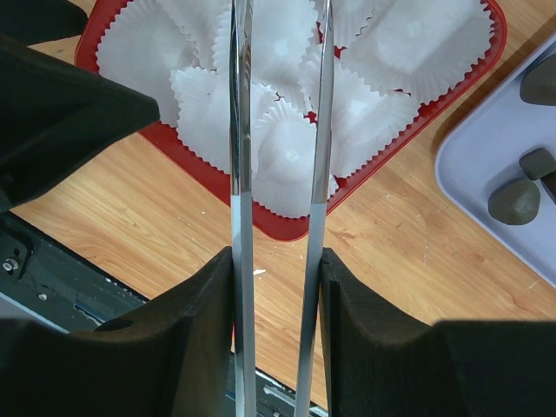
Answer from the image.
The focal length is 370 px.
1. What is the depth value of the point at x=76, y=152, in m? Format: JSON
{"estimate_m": 0.17}
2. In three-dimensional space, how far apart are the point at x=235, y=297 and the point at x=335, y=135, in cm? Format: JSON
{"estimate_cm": 16}
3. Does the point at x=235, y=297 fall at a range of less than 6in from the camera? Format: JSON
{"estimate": true}
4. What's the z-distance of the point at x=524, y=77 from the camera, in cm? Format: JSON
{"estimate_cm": 22}
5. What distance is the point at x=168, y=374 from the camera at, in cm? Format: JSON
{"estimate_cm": 7}
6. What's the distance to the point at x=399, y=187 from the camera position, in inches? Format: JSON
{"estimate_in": 11}
